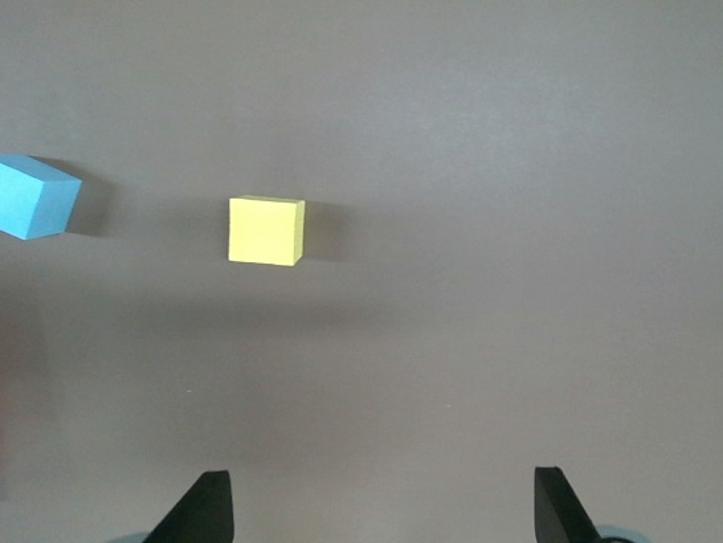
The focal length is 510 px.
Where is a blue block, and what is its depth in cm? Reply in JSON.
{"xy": [33, 196], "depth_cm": 46.7}
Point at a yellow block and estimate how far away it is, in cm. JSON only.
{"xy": [265, 225], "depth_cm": 48.6}
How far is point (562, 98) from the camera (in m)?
0.530
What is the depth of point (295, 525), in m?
0.633
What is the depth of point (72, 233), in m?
0.534
